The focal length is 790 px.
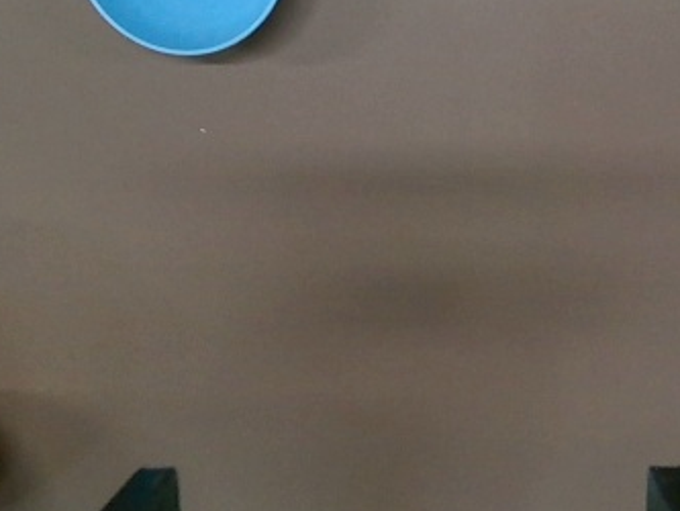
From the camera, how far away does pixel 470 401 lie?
0.616 meters

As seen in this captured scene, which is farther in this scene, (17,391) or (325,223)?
(17,391)

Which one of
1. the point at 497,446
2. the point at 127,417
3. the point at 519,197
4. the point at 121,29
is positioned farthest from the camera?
the point at 127,417

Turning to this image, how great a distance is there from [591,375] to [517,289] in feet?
0.296

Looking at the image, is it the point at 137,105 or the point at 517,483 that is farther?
the point at 517,483

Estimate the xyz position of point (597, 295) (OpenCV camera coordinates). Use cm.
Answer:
(19.1, 3.0, 57.2)

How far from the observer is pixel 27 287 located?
64.2cm

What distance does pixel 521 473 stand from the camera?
2.064 ft

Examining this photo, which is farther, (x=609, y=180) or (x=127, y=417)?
(x=127, y=417)

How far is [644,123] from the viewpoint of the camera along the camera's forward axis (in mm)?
526

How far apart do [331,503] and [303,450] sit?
52 millimetres

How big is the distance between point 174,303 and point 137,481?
0.483m

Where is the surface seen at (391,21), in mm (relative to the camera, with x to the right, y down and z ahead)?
(35, -160, 533)

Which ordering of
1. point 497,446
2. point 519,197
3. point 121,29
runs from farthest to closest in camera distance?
1. point 497,446
2. point 519,197
3. point 121,29

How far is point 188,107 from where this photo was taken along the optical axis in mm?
576

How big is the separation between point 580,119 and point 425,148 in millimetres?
112

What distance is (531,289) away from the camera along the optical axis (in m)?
0.579

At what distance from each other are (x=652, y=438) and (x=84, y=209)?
464 mm

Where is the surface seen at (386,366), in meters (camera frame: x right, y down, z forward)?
(0.038, 0.084, 0.617)

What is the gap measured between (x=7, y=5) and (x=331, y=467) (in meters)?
0.416

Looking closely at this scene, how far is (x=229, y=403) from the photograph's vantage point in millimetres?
648

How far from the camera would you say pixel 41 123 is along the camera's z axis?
23.53 inches

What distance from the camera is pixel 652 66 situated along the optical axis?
513 millimetres
